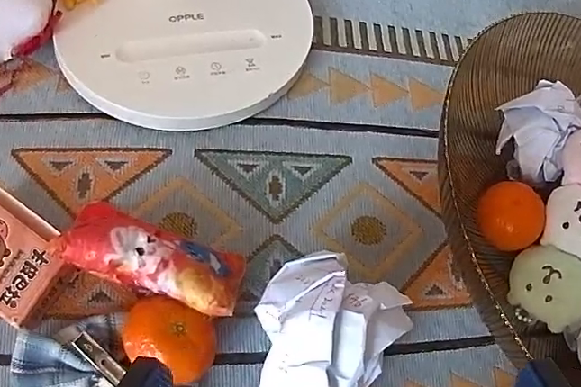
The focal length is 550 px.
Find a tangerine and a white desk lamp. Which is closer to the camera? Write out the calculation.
Tangerine: pixel (170, 335), depth ≈ 21.3 cm
White desk lamp: pixel (184, 51), depth ≈ 28.8 cm
Depths: 21.3 < 28.8
Closer: tangerine
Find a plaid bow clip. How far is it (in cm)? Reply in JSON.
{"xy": [53, 371], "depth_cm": 20.8}
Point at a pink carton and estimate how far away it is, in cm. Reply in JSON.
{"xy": [4, 263], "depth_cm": 21.2}
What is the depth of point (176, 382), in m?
0.217
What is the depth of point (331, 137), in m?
0.313
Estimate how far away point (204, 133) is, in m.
0.290
